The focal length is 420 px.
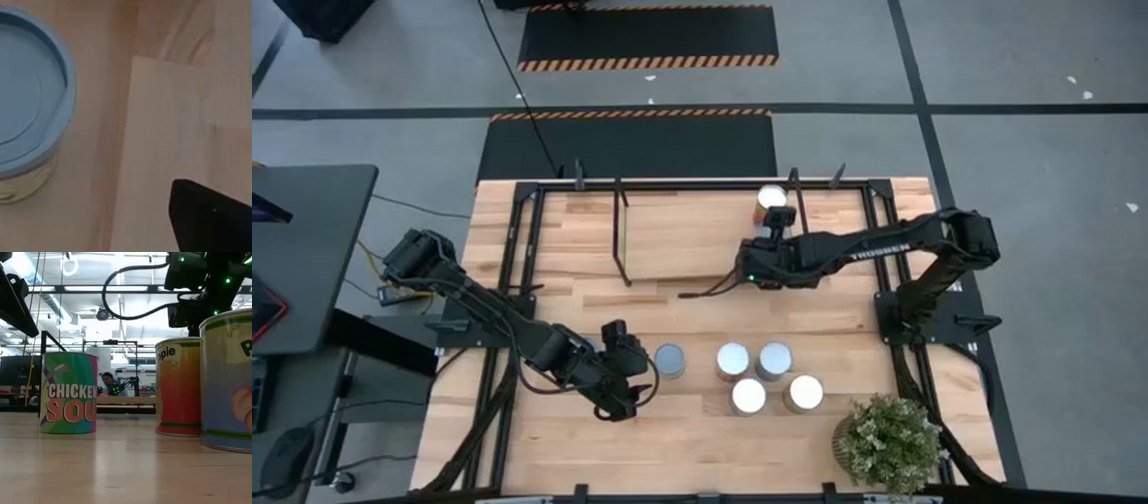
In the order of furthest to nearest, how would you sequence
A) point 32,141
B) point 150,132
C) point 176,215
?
point 150,132, point 32,141, point 176,215

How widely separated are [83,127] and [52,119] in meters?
0.086

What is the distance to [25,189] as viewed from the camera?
18.6 cm

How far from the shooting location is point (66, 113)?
0.145m

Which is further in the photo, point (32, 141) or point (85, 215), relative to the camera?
point (85, 215)

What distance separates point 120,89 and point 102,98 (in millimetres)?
12

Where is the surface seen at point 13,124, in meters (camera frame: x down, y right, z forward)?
(0.000, -0.041, 0.148)

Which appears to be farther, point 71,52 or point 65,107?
point 71,52

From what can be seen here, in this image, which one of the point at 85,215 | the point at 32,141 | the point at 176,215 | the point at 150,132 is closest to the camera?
the point at 176,215

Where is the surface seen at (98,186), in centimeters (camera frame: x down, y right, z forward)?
(3.2, -1.5, 22.4)

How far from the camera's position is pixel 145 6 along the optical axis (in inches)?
10.45

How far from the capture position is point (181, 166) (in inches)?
9.36

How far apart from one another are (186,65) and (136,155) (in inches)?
2.52

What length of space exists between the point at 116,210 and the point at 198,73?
0.309 ft

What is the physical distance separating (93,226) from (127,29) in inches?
4.68

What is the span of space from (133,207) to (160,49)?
9.5 cm

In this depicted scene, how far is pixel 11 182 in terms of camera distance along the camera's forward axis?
0.517ft

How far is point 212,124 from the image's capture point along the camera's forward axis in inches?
9.82

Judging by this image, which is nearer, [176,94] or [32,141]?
[32,141]

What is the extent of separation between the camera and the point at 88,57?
0.811 ft

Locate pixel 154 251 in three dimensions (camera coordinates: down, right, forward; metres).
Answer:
(0.064, 0.013, 0.220)

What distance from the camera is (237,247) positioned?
0.279ft

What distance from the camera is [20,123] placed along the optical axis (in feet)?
0.488
